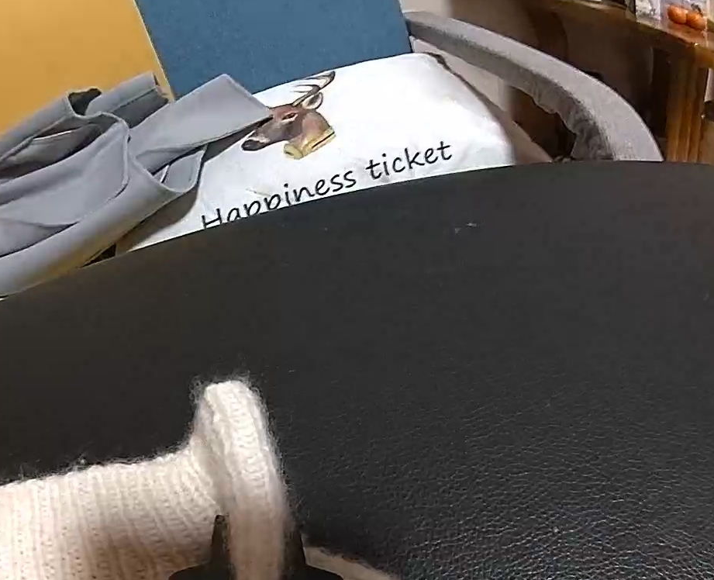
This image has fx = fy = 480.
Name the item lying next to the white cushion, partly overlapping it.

A grey garment or cloth

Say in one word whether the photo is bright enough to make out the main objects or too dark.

Bright

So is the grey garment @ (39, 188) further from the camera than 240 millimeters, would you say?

Yes.

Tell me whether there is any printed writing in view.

Yes, there is.

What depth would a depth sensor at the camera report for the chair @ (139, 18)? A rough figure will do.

580 millimeters.

